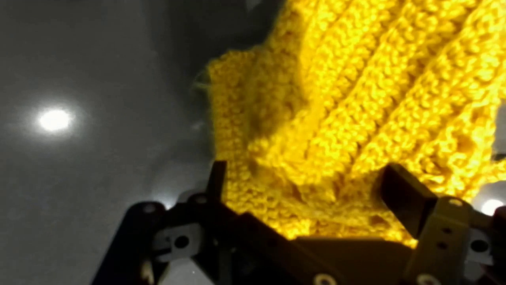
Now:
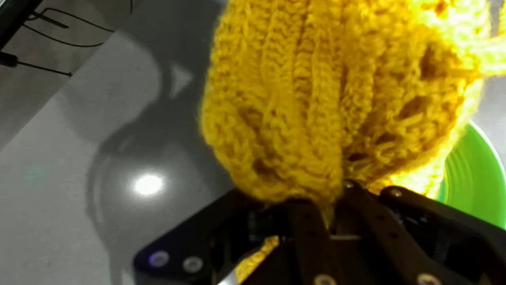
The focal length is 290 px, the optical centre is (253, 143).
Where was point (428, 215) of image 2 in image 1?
on the gripper
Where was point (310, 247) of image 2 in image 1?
on the gripper
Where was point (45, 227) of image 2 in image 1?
[86, 125]
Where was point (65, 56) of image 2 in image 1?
out of view
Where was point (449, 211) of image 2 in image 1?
on the gripper
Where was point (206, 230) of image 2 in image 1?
on the gripper
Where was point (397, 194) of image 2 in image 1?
on the gripper
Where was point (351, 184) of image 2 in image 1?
on the gripper
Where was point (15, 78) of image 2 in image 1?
out of view
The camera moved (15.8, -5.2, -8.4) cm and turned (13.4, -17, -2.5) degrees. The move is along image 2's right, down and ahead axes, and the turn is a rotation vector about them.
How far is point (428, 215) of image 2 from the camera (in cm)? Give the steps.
Match in image 1: it moves with the camera, so can't triangulate
Estimated depth ≈ 10.7 cm
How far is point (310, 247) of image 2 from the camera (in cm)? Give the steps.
Match in image 1: it moves with the camera, so can't triangulate
Estimated depth ≈ 8.1 cm
